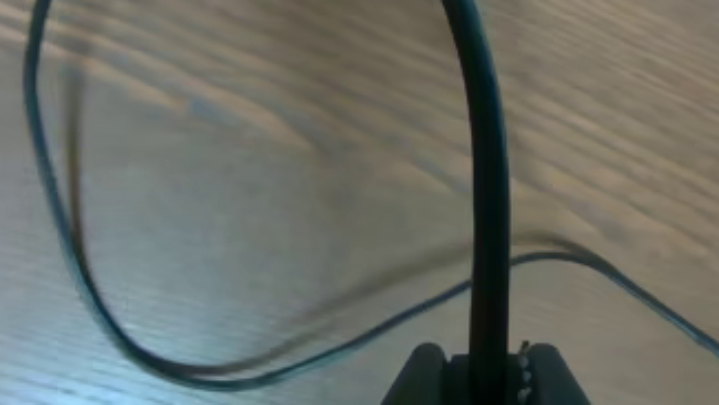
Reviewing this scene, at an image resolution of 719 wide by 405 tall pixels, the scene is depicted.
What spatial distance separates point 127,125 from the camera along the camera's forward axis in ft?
1.128

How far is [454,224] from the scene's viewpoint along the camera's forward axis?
1.206ft

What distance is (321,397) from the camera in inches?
14.00

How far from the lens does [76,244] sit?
0.340 m

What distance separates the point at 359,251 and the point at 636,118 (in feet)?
0.564

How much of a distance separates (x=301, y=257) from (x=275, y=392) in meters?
0.062

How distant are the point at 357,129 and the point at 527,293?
0.122 m

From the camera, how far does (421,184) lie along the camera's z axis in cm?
36.5

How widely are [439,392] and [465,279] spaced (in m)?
0.289

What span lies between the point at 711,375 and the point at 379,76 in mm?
250

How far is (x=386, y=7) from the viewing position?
0.364 metres

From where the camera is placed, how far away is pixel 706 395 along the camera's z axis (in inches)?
15.32

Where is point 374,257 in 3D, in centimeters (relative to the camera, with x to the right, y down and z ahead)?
(0.9, 2.7, 36.1)

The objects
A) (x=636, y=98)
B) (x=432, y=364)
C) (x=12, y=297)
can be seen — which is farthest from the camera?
(x=636, y=98)

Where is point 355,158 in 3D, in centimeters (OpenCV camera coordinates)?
(-0.1, -2.2, 36.0)

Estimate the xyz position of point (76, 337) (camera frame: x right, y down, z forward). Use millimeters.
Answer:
(-118, 56, 339)

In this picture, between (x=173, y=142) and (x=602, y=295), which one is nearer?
(x=173, y=142)

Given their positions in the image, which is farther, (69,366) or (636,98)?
(636,98)

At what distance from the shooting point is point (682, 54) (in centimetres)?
39.2

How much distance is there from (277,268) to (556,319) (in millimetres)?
146

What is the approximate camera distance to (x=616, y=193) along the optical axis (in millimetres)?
383

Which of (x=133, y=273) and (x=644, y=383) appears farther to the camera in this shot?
(x=644, y=383)

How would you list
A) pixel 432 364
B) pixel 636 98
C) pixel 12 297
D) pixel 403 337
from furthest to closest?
pixel 636 98, pixel 403 337, pixel 12 297, pixel 432 364
